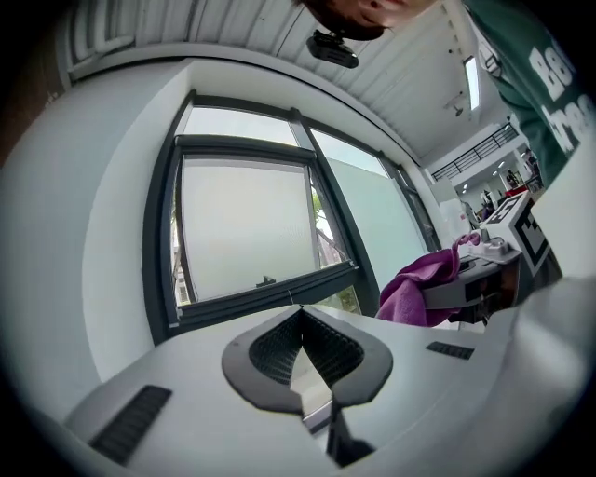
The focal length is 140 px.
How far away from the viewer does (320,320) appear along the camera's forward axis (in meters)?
0.081

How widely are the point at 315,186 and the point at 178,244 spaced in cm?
85.6

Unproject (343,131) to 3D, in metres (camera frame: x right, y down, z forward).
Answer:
(0.556, -1.349, 1.508)

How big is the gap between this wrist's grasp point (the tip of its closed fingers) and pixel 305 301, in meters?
0.461

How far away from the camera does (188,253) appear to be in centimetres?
57.1

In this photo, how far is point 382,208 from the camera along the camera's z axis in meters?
1.341

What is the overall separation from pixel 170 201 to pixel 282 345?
610mm

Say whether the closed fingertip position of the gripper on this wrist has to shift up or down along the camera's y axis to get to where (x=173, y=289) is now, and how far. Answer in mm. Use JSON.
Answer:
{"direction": "down", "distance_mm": 106}

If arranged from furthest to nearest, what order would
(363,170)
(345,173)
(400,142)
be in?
(400,142) → (363,170) → (345,173)

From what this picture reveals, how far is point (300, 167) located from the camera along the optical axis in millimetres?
924

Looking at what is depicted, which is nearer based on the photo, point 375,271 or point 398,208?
point 375,271

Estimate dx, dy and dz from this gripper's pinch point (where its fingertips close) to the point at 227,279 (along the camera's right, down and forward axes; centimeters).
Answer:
(-37.2, 15.8, 54.5)

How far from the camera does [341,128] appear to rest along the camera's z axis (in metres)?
1.448

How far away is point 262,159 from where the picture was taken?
2.507 ft

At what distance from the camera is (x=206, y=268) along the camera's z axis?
1.993 feet

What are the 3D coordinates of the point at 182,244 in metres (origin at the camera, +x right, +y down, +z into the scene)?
(-0.551, 0.033, 0.549)

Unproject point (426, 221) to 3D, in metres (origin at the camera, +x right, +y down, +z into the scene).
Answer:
(2.432, -0.312, 2.165)

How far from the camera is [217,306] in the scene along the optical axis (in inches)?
14.77

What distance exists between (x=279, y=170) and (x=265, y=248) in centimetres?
51.0

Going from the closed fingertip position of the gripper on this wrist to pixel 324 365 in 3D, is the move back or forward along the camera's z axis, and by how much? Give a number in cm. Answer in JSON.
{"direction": "back", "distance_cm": 3.5}

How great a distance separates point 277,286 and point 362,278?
47.8cm

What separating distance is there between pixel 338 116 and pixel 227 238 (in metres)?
1.709

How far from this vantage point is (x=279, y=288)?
19.20 inches

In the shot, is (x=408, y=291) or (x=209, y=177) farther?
(x=209, y=177)

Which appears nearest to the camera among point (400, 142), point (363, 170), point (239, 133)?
point (239, 133)

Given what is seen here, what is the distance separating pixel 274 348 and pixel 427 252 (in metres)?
2.372

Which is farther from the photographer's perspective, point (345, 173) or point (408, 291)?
point (345, 173)
